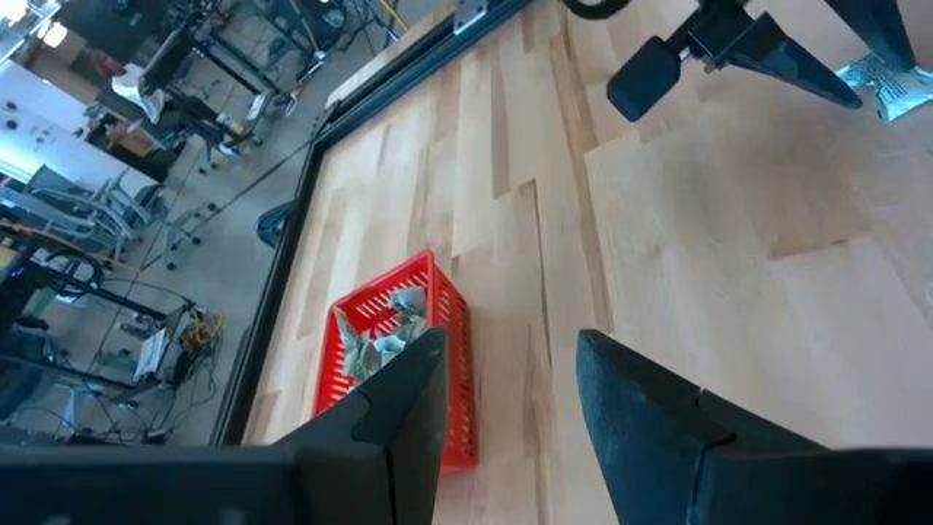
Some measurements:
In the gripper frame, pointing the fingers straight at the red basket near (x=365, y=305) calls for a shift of 0.09 meters to the left and 0.10 meters down.
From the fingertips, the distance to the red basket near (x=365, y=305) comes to 0.28 meters.
